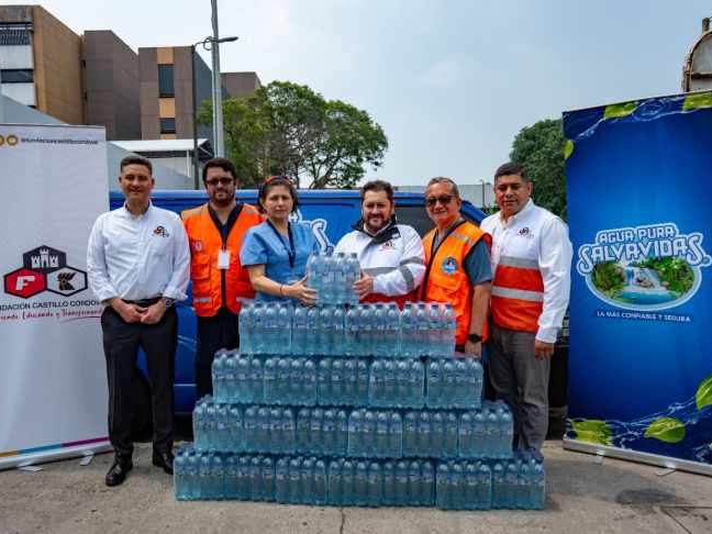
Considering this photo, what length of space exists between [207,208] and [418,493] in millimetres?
2422

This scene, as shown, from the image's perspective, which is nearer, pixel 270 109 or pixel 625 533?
pixel 625 533

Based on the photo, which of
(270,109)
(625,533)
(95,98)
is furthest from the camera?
(95,98)

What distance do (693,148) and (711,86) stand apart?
9.11ft

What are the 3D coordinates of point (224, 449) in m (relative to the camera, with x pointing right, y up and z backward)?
(-0.80, -1.12, -3.09)

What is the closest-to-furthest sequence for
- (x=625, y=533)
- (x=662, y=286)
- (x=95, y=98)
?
(x=625, y=533)
(x=662, y=286)
(x=95, y=98)

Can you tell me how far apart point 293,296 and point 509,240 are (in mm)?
1521

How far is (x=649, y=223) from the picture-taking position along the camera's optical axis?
368cm

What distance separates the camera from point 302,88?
25.7m

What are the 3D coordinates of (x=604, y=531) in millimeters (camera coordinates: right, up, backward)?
(1418, -1505, -2848)

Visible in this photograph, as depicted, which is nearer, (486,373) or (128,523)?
(128,523)

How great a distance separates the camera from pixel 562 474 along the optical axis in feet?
11.8

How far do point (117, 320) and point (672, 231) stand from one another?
3.95 m

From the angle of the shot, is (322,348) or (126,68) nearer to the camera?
(322,348)

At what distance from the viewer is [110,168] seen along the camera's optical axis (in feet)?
49.4

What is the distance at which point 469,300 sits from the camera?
3.25 metres

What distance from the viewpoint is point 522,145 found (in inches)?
1493

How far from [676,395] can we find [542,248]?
5.09 feet

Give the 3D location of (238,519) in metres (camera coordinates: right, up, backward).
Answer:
(-0.68, -1.47, -2.93)

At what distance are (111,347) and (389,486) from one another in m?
2.06

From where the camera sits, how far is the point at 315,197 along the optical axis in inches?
169

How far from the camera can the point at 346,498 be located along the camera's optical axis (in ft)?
10.1

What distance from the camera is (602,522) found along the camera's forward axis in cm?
295
